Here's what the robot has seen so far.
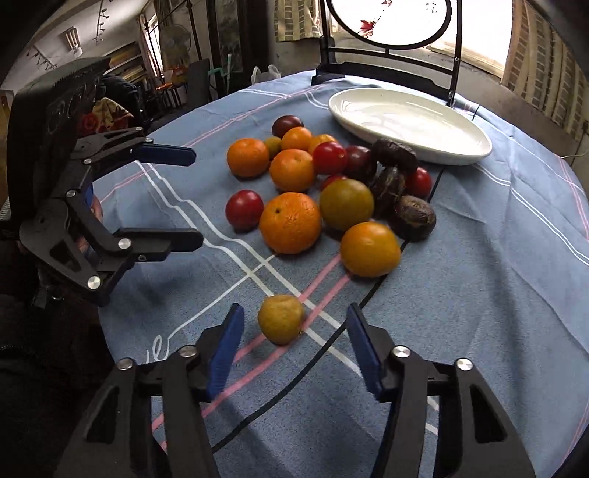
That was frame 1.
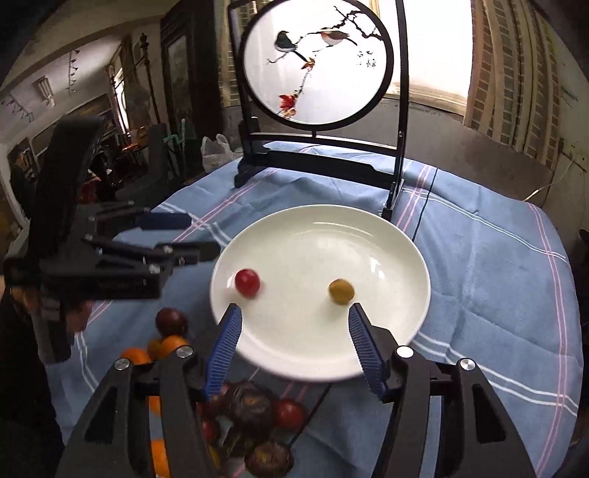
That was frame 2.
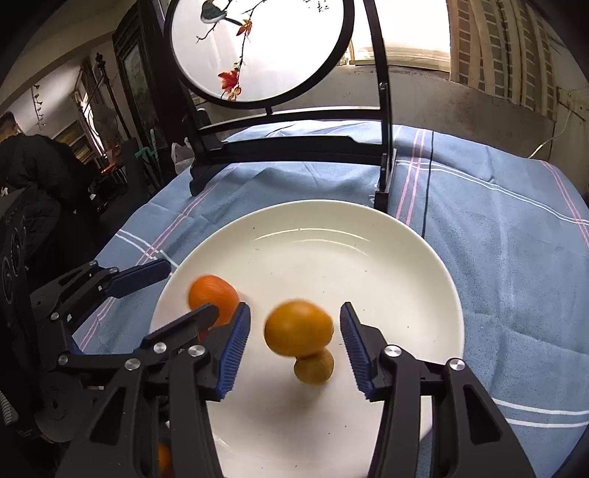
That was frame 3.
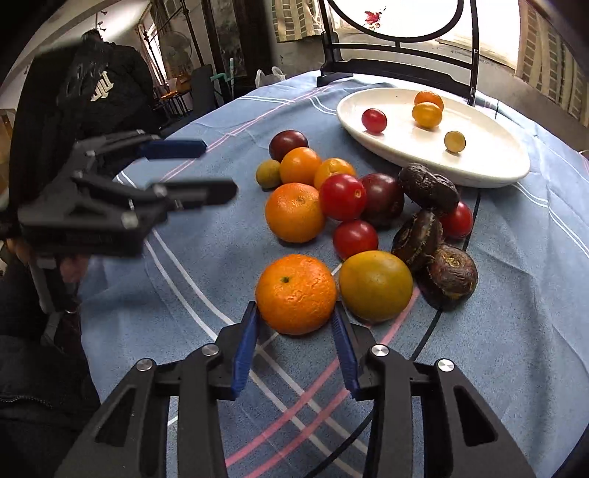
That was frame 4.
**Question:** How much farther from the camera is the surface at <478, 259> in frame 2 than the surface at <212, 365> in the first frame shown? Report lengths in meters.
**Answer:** 0.202 m.

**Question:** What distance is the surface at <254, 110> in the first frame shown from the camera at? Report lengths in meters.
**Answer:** 0.369 m.

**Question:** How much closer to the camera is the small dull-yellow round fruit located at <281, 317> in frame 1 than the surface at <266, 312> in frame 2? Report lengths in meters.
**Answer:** 0.132 m.

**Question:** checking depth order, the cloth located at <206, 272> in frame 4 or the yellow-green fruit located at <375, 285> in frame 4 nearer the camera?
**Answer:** The yellow-green fruit.

